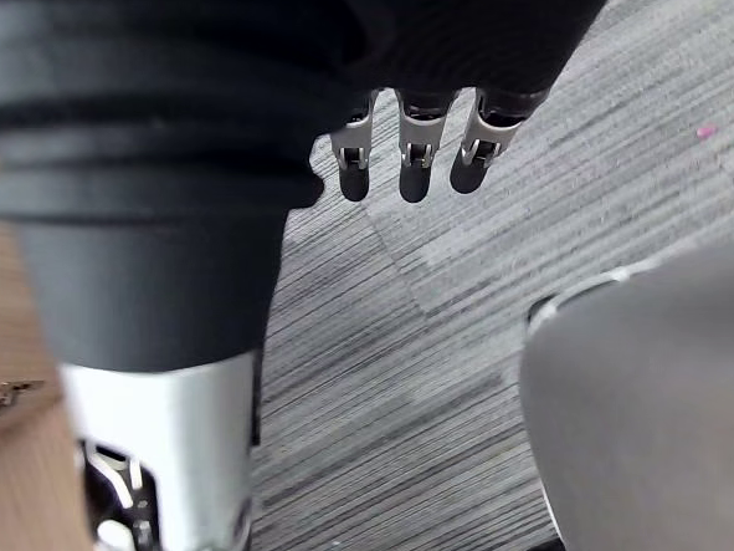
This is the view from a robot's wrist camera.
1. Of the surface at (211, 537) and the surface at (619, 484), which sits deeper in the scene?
The surface at (619, 484)
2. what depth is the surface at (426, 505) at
0.526 meters
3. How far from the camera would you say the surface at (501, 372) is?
0.527 meters
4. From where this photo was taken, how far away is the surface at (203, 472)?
0.061 meters
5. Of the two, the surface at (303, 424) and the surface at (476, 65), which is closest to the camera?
The surface at (476, 65)
